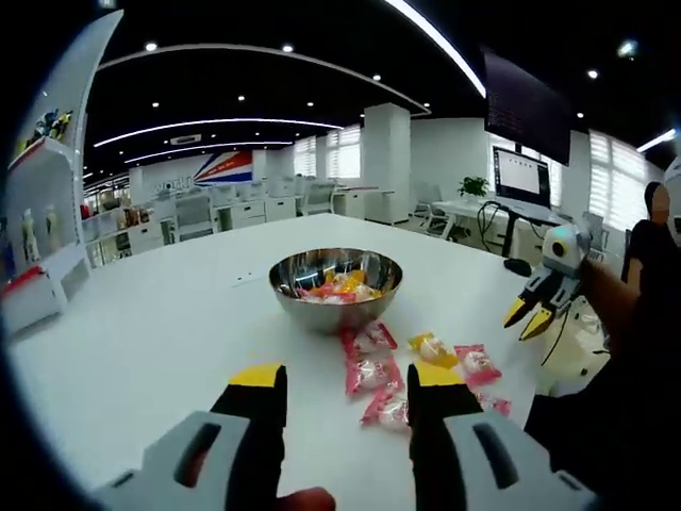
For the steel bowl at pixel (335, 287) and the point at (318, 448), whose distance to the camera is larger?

the steel bowl at pixel (335, 287)

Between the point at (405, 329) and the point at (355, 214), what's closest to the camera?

the point at (405, 329)

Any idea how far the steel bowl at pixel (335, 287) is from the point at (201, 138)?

690.0 centimetres

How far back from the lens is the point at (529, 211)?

60.9 centimetres

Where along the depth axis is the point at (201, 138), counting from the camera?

468.2 centimetres

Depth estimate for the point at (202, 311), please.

36.1 centimetres

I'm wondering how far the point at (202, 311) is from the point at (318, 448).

33.5 centimetres

